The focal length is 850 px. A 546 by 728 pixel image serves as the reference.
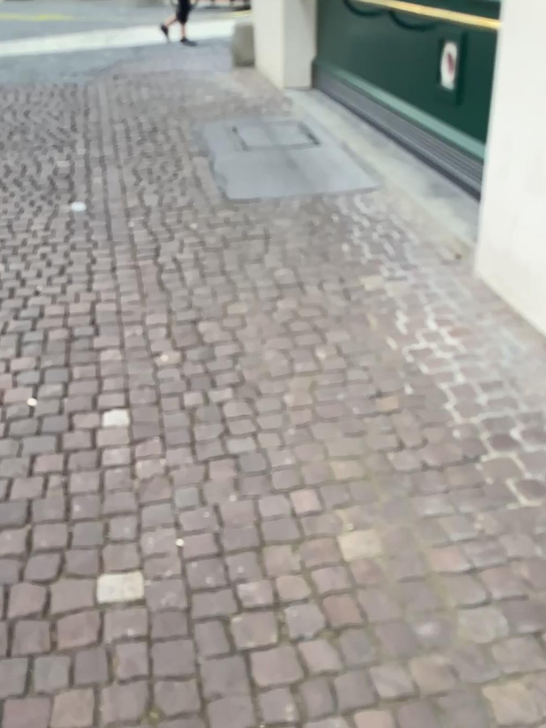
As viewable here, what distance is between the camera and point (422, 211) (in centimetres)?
438

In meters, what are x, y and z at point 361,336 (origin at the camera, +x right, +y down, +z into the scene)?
(0.34, -0.10, 3.24)

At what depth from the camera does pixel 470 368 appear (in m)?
2.98

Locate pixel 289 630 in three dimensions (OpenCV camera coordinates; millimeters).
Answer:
(37, 609, 1989)

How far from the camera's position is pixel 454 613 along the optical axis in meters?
2.01

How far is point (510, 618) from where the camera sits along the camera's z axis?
198 centimetres

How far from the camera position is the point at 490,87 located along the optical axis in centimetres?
404

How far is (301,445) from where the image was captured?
263 cm

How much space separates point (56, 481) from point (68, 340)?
0.92m

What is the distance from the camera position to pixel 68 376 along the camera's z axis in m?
3.05

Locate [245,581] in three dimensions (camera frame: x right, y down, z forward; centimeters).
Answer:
(-7, 54, 214)

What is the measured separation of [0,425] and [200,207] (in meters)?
2.19

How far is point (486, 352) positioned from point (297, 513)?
1105mm

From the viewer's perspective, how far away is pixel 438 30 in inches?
185

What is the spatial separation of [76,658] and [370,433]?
114 centimetres

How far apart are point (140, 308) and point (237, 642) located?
186cm

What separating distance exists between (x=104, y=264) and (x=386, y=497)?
6.96 feet

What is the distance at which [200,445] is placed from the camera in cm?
266
